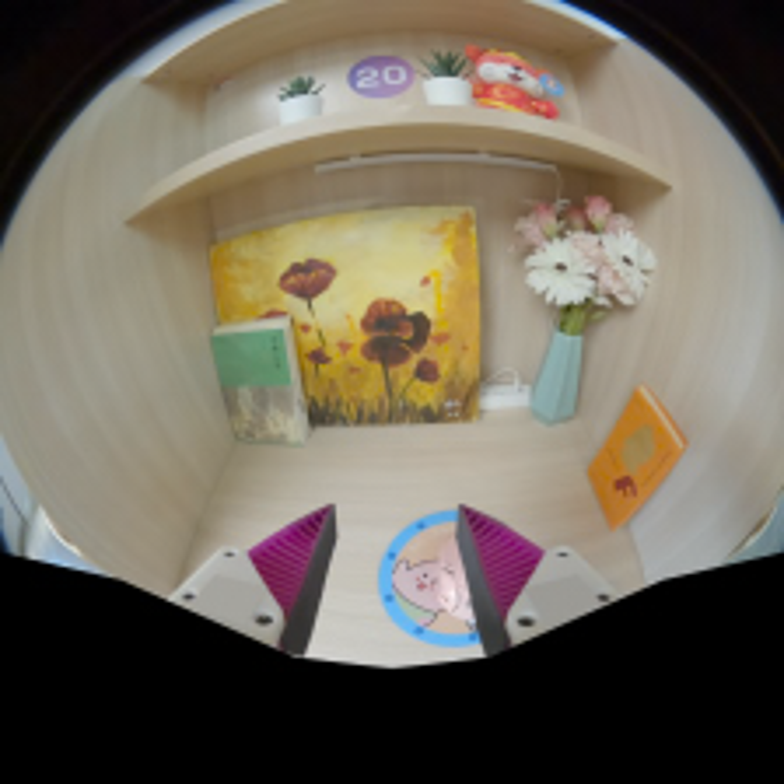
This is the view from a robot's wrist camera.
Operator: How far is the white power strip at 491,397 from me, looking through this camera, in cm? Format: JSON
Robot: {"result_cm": 61.5}
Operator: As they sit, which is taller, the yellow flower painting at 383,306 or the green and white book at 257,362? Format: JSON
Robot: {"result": "yellow flower painting"}
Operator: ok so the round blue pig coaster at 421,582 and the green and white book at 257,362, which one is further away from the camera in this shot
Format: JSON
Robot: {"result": "green and white book"}
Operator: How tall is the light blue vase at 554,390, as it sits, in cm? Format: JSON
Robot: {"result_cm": 18.9}
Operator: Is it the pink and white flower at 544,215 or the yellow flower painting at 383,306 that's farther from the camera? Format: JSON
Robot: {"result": "yellow flower painting"}
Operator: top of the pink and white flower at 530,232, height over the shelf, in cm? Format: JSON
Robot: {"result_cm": 37.9}
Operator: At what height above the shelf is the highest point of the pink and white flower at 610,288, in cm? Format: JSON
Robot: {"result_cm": 33.5}
